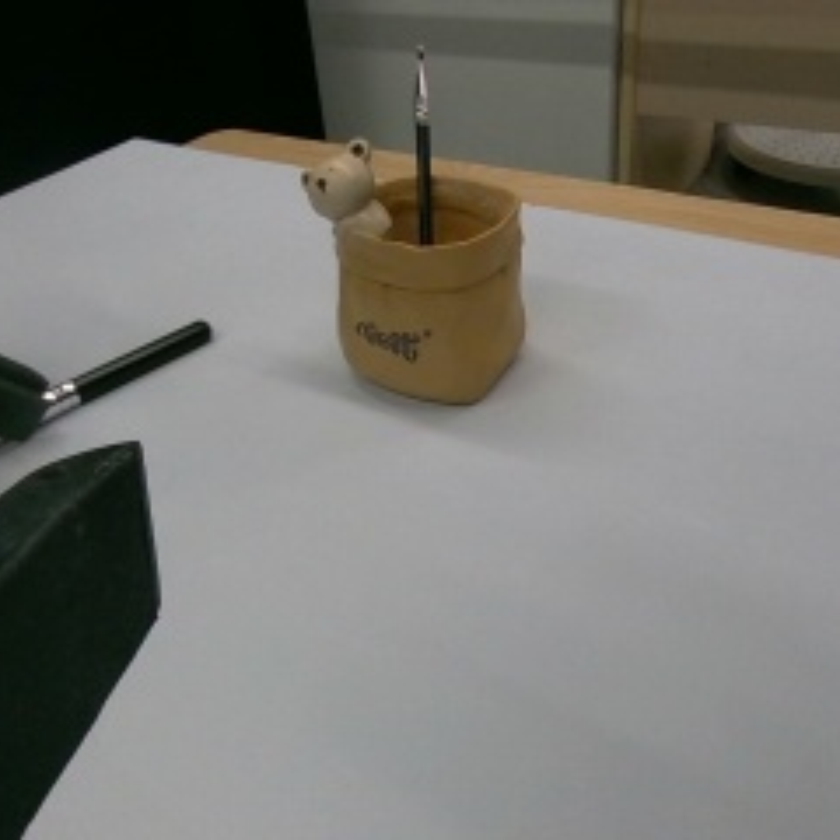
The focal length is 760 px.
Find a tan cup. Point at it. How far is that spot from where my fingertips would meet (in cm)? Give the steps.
Where the fingertips would meet: at (503, 463), depth ≈ 11.2 cm
Tan cup: at (432, 320), depth ≈ 30.4 cm
Ahead = object depth - fingertip depth = 30.4 - 11.2 = 19.2 cm
Right of the fingertips ≈ -1.3 cm
Down from the fingertips ≈ -4.6 cm
Distance = sqrt(ahead^2 + right^2 + down^2) = sqrt(19.2^2 + (-1.3)^2 + (-4.6)^2) = 19.8 cm
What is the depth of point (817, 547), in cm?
25.4
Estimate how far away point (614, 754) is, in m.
0.205
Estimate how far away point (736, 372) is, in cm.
33.3
